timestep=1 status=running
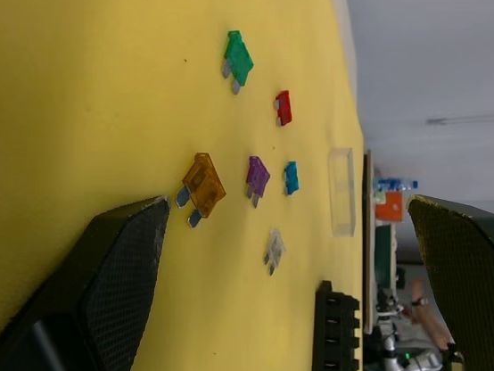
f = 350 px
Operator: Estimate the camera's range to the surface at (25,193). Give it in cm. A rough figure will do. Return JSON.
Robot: {"value_cm": 7}
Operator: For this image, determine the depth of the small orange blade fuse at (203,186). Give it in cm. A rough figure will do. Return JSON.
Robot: {"value_cm": 12}
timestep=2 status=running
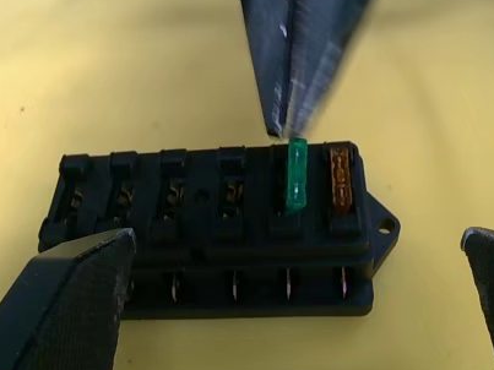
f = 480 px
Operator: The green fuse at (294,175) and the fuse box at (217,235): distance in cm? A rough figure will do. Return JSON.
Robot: {"value_cm": 3}
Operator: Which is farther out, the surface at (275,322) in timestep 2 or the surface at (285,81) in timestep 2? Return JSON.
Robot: {"value": "surface at (275,322) in timestep 2"}
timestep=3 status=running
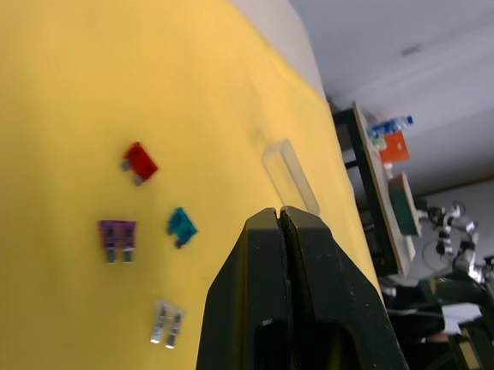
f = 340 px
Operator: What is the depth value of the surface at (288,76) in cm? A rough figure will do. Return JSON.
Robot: {"value_cm": 52}
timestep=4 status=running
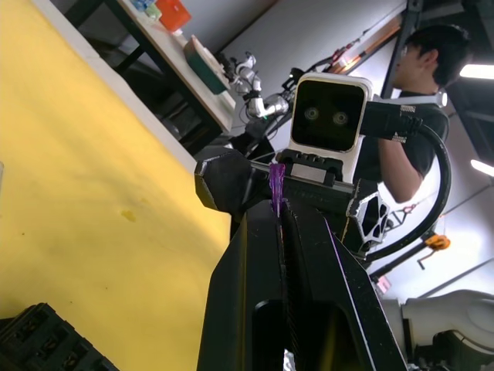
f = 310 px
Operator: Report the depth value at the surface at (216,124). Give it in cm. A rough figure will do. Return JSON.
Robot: {"value_cm": 117}
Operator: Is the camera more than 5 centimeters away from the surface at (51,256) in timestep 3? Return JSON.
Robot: {"value": true}
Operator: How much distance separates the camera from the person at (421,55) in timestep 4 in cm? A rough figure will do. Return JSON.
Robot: {"value_cm": 92}
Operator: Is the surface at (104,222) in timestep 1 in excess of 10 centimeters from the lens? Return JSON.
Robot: {"value": false}
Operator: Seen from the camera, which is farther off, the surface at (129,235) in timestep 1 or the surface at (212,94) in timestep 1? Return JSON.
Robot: {"value": "surface at (212,94) in timestep 1"}
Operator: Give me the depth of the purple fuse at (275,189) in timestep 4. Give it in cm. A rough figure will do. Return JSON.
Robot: {"value_cm": 10}
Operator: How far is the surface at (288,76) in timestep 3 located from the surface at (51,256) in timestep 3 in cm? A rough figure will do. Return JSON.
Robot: {"value_cm": 46}
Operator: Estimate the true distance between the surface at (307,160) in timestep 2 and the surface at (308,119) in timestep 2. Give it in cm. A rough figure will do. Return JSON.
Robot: {"value_cm": 3}
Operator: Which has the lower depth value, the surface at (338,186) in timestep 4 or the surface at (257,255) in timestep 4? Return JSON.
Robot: {"value": "surface at (257,255) in timestep 4"}
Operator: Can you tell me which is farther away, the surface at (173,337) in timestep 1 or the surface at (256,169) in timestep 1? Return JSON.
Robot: {"value": "surface at (256,169) in timestep 1"}
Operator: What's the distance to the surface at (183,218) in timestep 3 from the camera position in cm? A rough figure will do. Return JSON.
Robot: {"value_cm": 19}
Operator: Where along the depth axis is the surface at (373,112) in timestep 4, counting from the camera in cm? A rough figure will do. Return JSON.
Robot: {"value_cm": 19}
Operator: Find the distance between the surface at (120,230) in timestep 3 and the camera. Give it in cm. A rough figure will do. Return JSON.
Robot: {"value_cm": 15}
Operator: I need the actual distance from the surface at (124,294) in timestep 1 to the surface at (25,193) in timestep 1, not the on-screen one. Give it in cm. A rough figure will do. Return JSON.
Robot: {"value_cm": 3}
